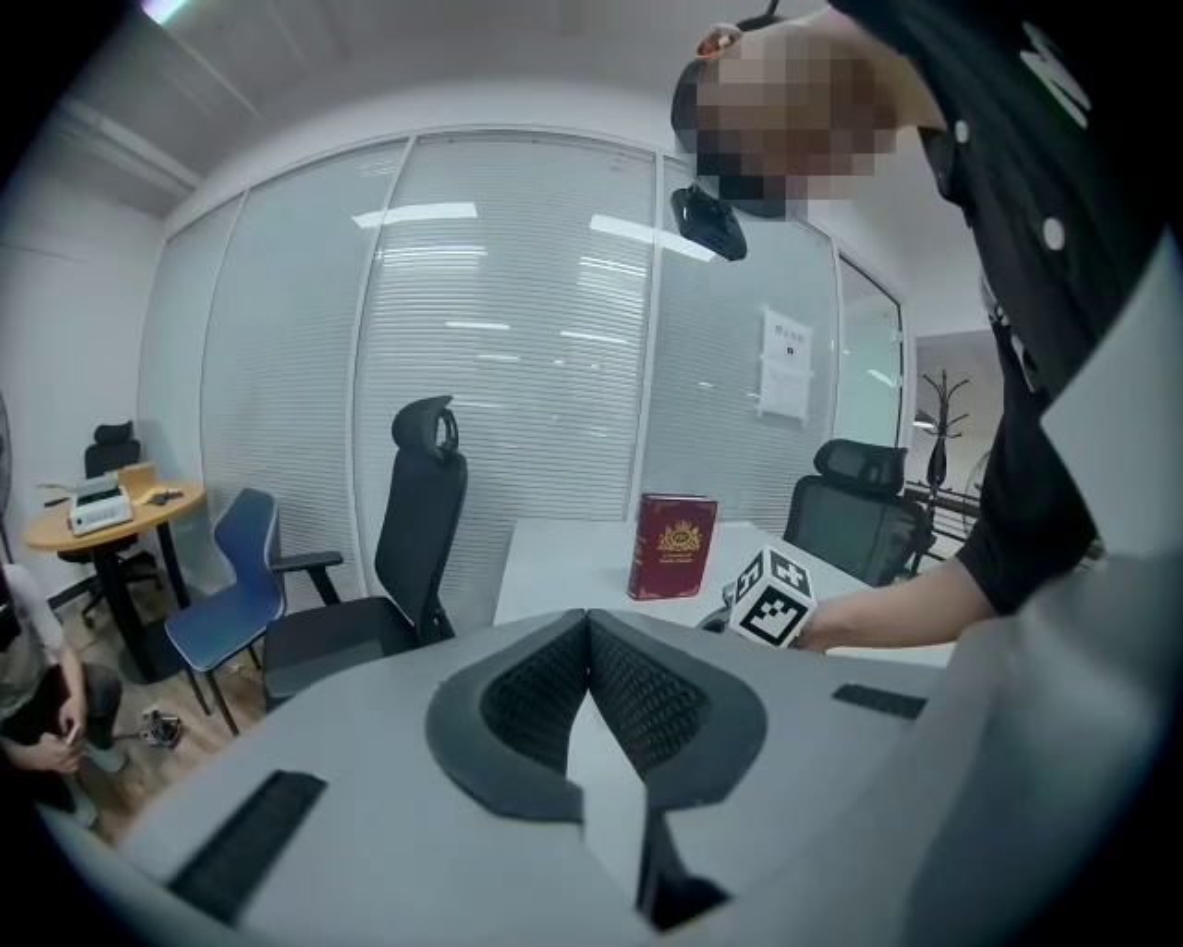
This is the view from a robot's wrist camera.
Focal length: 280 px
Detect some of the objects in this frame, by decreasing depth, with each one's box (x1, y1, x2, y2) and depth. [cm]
1. white paper sheet: [758, 307, 811, 422]; 104.7 cm
2. black office chair: [262, 396, 468, 708]; 66.0 cm
3. dark red book: [628, 494, 717, 601]; 53.3 cm

